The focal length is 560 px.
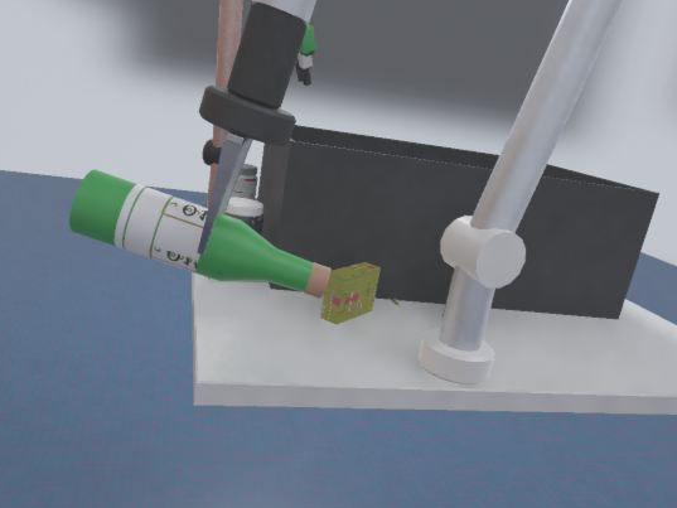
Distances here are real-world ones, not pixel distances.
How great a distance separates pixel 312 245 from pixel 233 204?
12.9 cm

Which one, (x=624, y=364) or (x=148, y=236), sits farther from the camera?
(x=624, y=364)

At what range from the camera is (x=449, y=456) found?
73.94 inches

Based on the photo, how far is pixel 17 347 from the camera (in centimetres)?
206.4

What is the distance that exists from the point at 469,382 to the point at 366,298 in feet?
0.676

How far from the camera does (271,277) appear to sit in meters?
0.513

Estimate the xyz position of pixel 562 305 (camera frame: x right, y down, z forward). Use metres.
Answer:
(0.372, 0.086, 0.953)

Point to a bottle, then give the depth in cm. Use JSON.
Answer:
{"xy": [180, 235], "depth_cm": 48.3}

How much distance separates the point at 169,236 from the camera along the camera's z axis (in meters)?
0.482

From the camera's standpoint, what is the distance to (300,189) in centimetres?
80.5

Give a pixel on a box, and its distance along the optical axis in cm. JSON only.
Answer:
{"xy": [349, 293], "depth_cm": 75.4}

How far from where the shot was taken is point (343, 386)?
0.595 metres

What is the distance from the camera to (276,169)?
0.910 metres

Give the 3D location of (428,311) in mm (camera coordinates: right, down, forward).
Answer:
(135, 88, 860)

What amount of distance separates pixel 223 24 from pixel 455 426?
63.51 inches

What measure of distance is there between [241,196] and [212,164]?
4.37 inches

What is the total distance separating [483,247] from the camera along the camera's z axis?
0.598 metres

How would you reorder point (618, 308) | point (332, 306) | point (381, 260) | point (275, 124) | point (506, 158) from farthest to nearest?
1. point (618, 308)
2. point (381, 260)
3. point (332, 306)
4. point (506, 158)
5. point (275, 124)

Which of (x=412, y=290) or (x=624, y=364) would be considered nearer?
(x=624, y=364)
